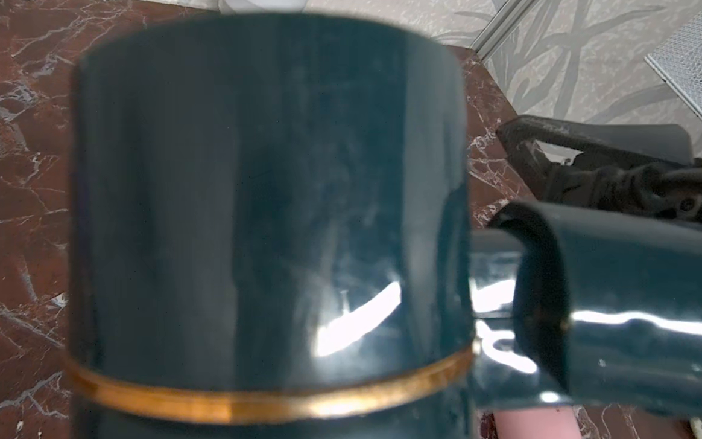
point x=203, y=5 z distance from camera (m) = 0.53
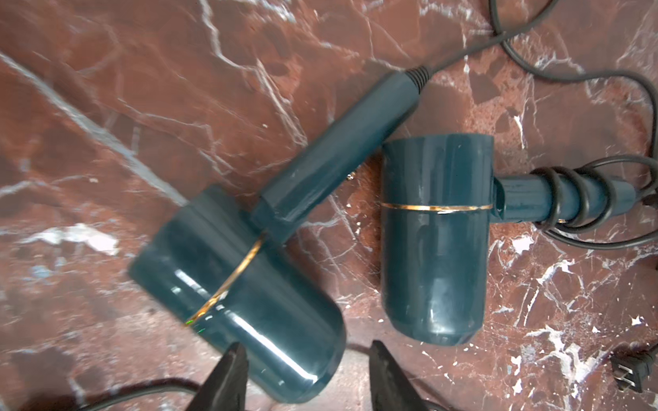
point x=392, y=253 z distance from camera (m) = 0.18
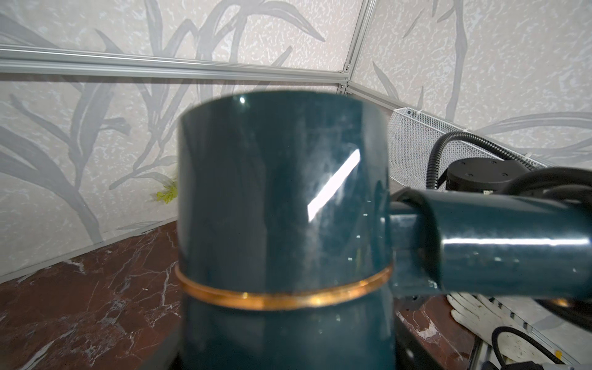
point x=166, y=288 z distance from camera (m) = 0.46
